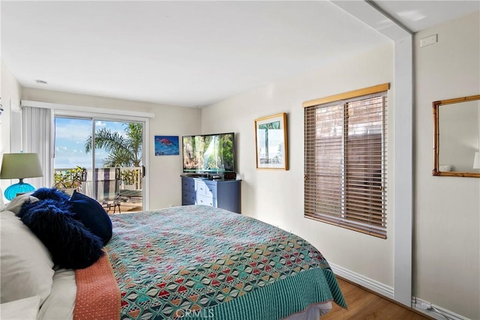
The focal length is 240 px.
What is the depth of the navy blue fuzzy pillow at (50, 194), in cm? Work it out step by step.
Edges: (30, 194), (69, 197)
Real span ≈ 26.9 cm
Span in the image = √((69 - 30)² + (197 - 194)²) = 39 px
Distance from the camera = focal length · real span / span in the image = 240 · 26.9 / 39 = 165.5 cm
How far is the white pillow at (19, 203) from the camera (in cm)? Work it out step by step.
Edges: (5, 210), (29, 193)
Real span ≈ 17.8 cm
Span in the image = √((29 - 5)² + (210 - 193)²) = 29 px
Distance from the camera = focal length · real span / span in the image = 240 · 17.8 / 29 = 147.3 cm
